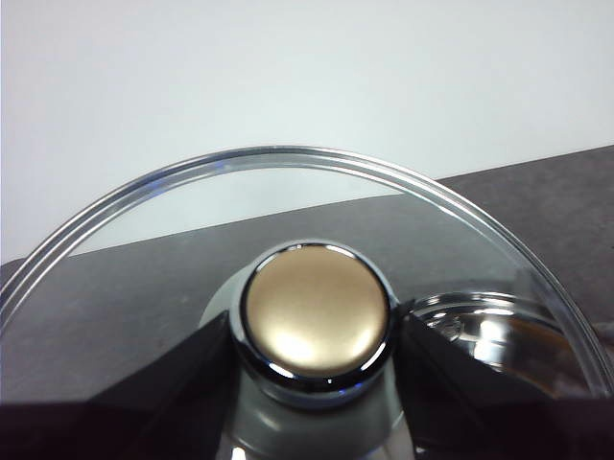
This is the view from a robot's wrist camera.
Point (435, 142) — depth? About 33.1 inches.
Need depth of point (47, 192) from the camera. About 30.3 inches.
How far does point (181, 83) lie from the point of view of this shot? About 28.1 inches.
At what distance from the camera does point (374, 329) appear? About 4.0 inches.
In this picture, how far from the camera is point (45, 156)? About 29.1 inches.
What depth does the camera see point (498, 444) at? About 2.7 inches.
Give the depth of point (83, 162) relative to the camera. About 29.7 inches.
Tell me how far it is between point (374, 329) and point (181, 83). About 27.8 inches.
